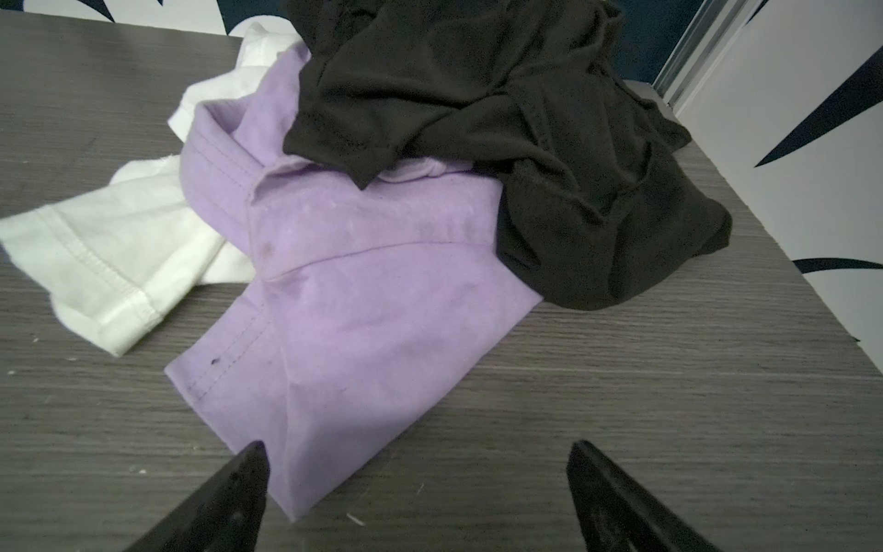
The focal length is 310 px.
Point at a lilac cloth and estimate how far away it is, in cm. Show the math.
Position in the image: (381, 297)
Edge pixels: (193, 122), (438, 400)
Size in pixels = √((438 − 193)² + (400 − 122)²) = 371 px
Actual size ≈ 16.8 cm
Depth = focal length × actual size / size in pixels = 310 × 16.8 / 371 = 14.0 cm
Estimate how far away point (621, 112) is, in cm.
14.5
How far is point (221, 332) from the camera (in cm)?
13.9
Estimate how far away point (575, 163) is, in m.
0.129
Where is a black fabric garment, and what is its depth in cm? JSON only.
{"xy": [571, 167], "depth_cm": 12.9}
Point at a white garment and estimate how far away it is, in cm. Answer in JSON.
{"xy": [117, 250], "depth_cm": 13.7}
